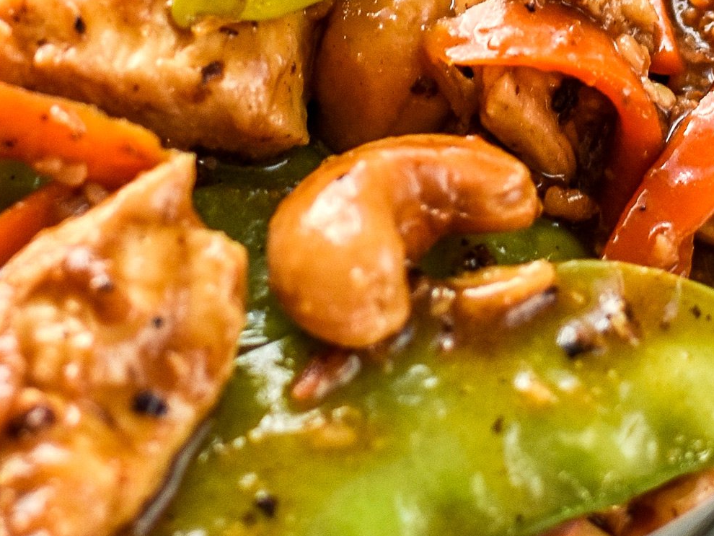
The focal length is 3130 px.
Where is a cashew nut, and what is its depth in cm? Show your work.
Position in the image: (386, 227)
Edges: (279, 296), (510, 154)
Size in pixels = √((510 - 279)² + (296 - 154)²) = 271 px
True size ≈ 2.7 cm
Distance = focal length × true size / size in pixels = 3130 × 2.7 / 271 = 31.2 cm
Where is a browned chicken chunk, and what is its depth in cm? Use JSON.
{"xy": [33, 411], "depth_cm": 29.8}
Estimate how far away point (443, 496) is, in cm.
30.8
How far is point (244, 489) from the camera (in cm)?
30.7
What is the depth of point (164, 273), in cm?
30.7
